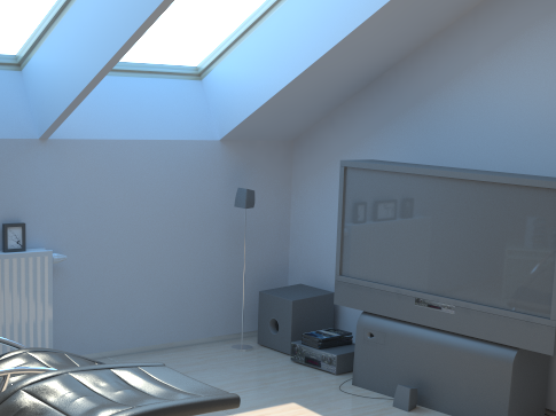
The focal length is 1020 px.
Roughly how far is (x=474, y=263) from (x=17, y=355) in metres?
2.60

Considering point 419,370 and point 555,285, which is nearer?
point 555,285

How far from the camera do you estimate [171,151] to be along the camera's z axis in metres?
7.22

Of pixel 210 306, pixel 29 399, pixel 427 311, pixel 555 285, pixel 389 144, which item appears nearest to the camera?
pixel 29 399

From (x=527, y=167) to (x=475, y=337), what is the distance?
3.55 ft

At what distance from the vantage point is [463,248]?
5.92m

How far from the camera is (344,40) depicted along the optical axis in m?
6.38

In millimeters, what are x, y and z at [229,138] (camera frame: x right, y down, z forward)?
(-347, -504, 7471)

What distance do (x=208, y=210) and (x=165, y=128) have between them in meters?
0.67

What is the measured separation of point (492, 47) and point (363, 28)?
0.80m

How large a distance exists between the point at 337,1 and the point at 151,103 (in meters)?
1.62

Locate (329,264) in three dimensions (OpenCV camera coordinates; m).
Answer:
(0.39, 0.42, 7.59)

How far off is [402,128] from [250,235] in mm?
1514

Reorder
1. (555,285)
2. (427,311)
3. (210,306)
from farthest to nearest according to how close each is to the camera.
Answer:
(210,306)
(427,311)
(555,285)

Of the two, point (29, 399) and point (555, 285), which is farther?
point (555, 285)

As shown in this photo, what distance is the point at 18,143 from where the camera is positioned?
6.53 m

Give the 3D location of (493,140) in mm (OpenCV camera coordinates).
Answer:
(1337, -418, 6299)

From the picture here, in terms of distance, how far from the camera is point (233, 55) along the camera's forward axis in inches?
287

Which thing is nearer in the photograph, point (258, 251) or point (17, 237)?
point (17, 237)

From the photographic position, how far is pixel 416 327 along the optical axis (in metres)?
6.20

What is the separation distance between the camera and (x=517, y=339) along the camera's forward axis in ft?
18.5

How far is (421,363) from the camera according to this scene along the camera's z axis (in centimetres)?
613

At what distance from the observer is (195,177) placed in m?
7.36
